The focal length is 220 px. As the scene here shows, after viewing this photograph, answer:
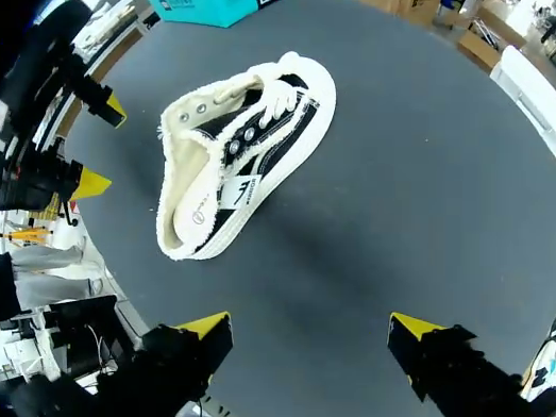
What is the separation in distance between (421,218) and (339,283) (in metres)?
0.114

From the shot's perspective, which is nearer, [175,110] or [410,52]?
[175,110]

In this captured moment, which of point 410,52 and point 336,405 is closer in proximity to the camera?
point 336,405

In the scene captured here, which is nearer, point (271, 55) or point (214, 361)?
point (214, 361)

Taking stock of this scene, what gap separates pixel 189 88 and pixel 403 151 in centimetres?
32.5

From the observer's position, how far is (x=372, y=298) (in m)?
0.199

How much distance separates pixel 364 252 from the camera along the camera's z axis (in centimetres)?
21.1

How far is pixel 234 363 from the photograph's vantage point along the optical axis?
0.211m

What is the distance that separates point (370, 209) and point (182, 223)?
0.193 m

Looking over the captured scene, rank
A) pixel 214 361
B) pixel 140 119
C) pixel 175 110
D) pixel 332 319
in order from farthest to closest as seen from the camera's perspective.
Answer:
pixel 140 119, pixel 332 319, pixel 175 110, pixel 214 361

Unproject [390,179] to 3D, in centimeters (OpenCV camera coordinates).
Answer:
(12.1, -3.4, 22.0)

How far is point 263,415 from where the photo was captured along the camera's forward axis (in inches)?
7.49

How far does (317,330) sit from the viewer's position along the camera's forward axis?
0.203 m

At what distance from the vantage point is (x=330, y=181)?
23.2cm

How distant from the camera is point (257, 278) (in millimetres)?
226

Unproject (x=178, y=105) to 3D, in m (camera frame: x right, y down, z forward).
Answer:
(-0.089, -0.090, 0.167)

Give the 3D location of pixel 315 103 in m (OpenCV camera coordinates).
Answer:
(0.034, -0.104, 0.202)

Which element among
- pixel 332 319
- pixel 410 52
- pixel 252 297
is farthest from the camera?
pixel 410 52

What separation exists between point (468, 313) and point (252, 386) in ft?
0.906

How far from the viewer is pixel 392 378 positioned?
6.83 inches

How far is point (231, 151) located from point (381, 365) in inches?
10.18

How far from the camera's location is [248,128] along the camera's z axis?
0.543ft

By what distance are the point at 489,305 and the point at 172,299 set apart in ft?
1.323
